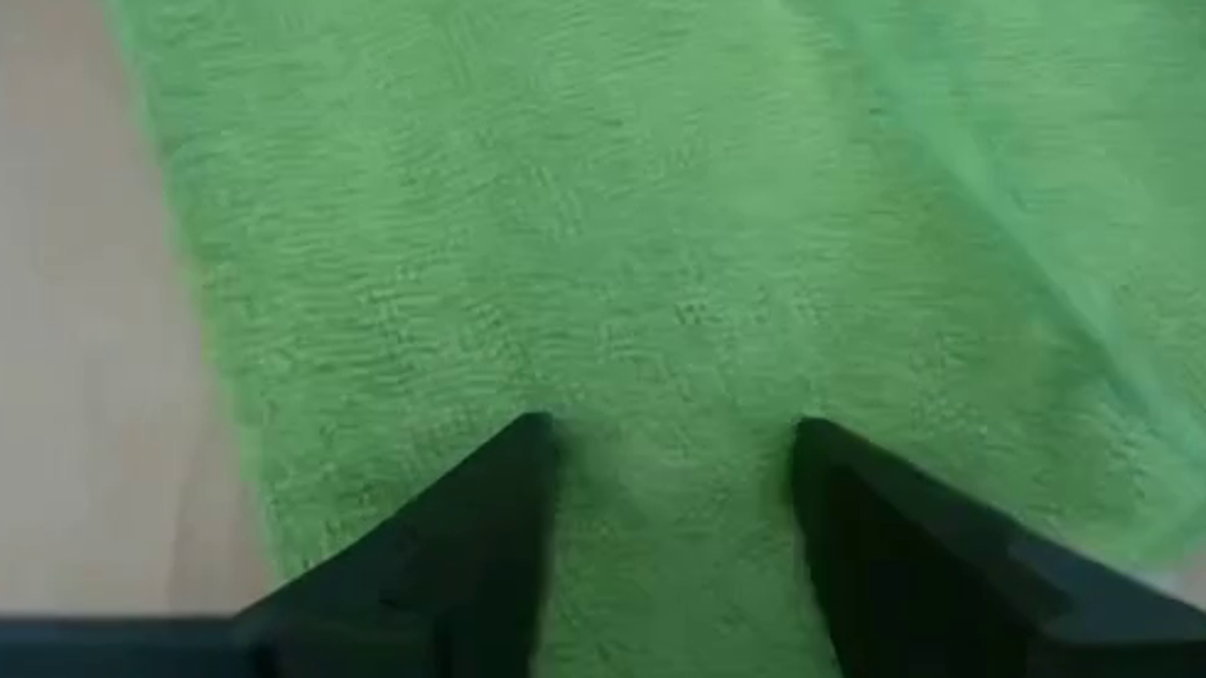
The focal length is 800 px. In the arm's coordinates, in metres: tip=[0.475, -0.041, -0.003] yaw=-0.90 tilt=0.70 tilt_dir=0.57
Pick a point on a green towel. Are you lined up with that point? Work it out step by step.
Green towel: pixel (679, 165)
Going straight down, the gripper lands at: (669, 472)
Offset right in the picture ≈ 0.002 m
Offset up in the picture ≈ 0.047 m
Picture right, in the arm's axes = (cos(yaw), sin(yaw)) = (cos(-0.90), sin(-0.90)) = (0.622, -0.783)
Picture up, in the arm's axes = (-sin(yaw), cos(yaw)) = (0.783, 0.622)
Move = offset right · picture right + offset up · picture up = 0.002 · (0.622, -0.783) + 0.047 · (0.783, 0.622) = (0.038, 0.028) m
Goal = tip + move = (0.475, -0.041) + (0.038, 0.028) = (0.513, -0.013) m
Length of the move = √(0.038² + 0.028²) = 0.047 m
Lined up (within 0.02 m)? 0.047 ≥ 0.02, so no
